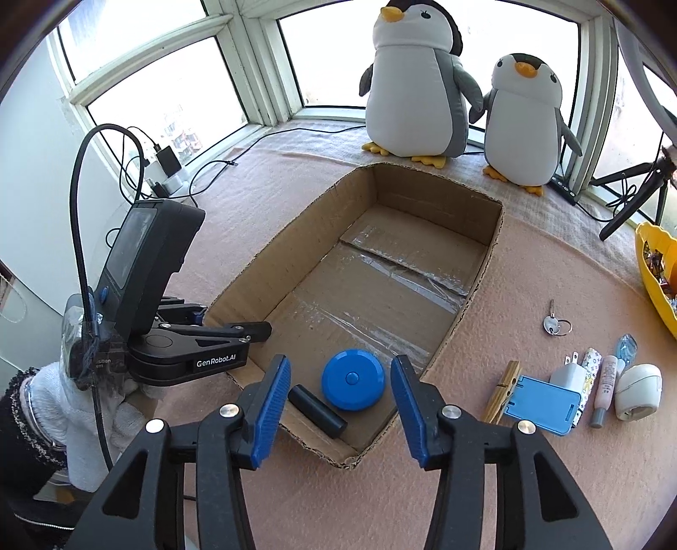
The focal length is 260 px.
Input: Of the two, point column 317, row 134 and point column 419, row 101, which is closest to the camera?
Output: point column 419, row 101
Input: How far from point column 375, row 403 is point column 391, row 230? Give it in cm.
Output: 18.9 centimetres
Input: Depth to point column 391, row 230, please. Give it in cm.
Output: 29.0 centimetres
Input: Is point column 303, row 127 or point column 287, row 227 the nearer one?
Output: point column 287, row 227
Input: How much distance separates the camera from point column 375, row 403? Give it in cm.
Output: 19.5 centimetres
